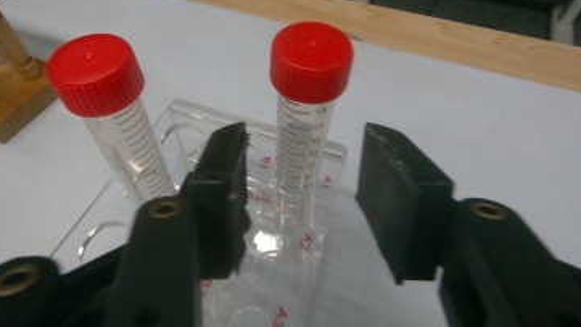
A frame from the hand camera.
**Question:** I'd like to know the width of the red cap near x=94, y=68. [cm] A rough figure will do. Don't use digits.
**Answer:** Two centimetres

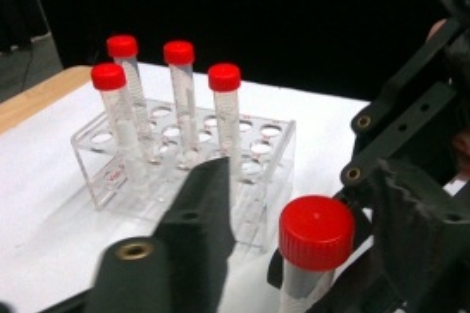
**Question:** I'd like to know the width of the red screw cap near x=315, y=220. [cm] A rough figure will do. Don't use digits.
**Answer:** Two centimetres

